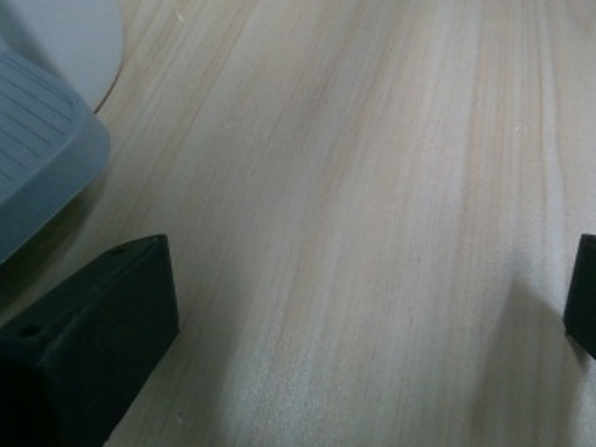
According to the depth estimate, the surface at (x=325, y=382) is 90 mm from the camera.
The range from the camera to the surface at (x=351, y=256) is 104 mm.
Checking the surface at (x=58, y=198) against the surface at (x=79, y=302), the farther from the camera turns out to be the surface at (x=58, y=198).
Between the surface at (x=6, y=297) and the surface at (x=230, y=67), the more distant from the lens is the surface at (x=230, y=67).
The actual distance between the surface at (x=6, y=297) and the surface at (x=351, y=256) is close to 86 mm.
